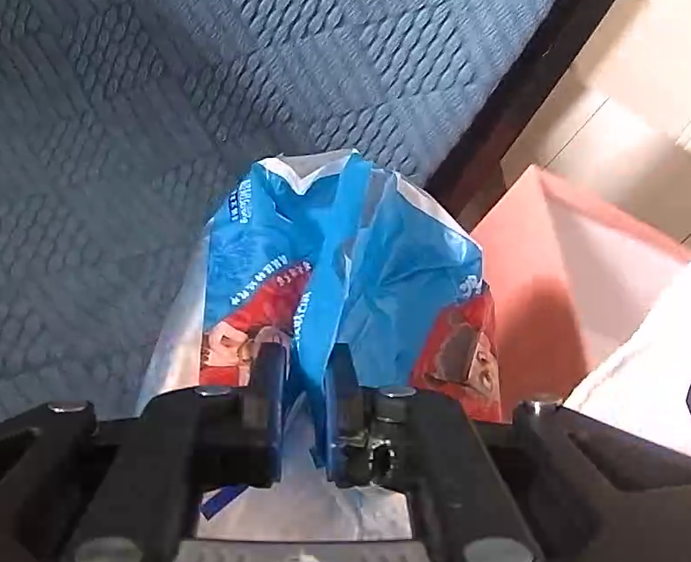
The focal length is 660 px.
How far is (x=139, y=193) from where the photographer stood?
39.5cm

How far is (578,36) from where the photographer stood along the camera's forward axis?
380mm

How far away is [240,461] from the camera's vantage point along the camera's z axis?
97 mm

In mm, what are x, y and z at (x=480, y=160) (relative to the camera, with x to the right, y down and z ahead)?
(93, -82, 443)

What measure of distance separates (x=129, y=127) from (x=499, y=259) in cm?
26.0

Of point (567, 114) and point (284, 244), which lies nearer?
point (284, 244)

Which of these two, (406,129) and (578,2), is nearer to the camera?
(578,2)

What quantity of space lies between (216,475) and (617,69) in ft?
1.350

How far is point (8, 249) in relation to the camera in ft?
1.058

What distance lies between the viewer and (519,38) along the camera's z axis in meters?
0.378

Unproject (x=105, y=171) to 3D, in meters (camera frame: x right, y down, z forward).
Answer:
(-0.150, -0.067, 0.391)

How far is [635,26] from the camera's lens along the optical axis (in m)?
0.385

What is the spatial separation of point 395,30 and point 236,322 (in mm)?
277

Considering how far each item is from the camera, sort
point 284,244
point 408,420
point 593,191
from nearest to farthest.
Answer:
point 408,420 < point 284,244 < point 593,191

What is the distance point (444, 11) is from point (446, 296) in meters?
0.232

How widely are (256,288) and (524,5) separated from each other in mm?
282

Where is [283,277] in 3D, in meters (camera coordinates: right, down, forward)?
(-0.017, -0.001, 0.184)

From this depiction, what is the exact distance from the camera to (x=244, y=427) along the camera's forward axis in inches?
3.95

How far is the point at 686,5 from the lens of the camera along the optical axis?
1.234 ft

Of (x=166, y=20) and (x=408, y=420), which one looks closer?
(x=408, y=420)

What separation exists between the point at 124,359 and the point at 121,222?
3.65 inches

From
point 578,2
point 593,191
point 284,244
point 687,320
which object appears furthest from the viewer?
point 593,191

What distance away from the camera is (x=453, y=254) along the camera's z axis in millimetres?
221
